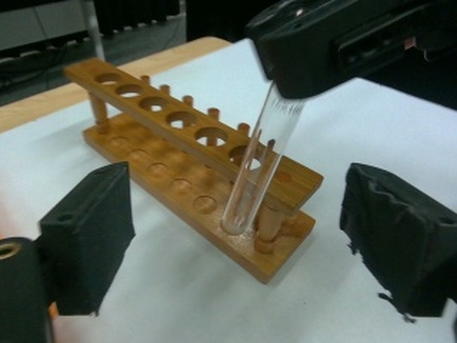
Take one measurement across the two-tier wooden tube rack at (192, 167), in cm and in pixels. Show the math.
Actual span ≈ 24.8 cm
Edges: (82, 62), (303, 238)
Apparent span = √((303 - 82)² + (238 - 62)²) = 283 px
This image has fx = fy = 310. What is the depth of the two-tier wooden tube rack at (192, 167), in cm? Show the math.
Depth = focal length × actual span / apparent span = 310 × 24.8 / 283 = 27.2 cm
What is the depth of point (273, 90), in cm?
11.1
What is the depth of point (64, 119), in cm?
36.9
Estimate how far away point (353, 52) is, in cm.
9.4
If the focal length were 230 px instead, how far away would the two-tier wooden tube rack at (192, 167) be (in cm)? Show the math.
Depth = focal length × actual span / apparent span = 230 × 24.8 / 283 = 20.2 cm
